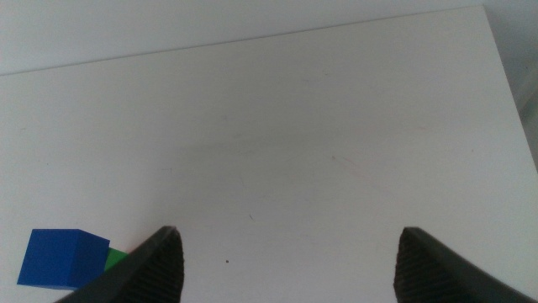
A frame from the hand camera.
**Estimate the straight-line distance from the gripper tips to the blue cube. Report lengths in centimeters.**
about 32.1 cm

